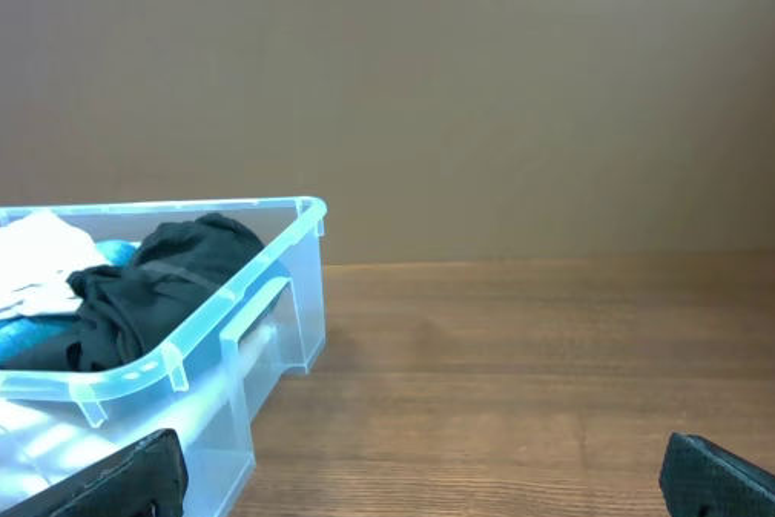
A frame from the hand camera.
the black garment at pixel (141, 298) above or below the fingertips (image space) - Above.
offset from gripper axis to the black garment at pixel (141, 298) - 191 mm to the left, 76 mm down.
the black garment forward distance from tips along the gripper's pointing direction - 211 mm.
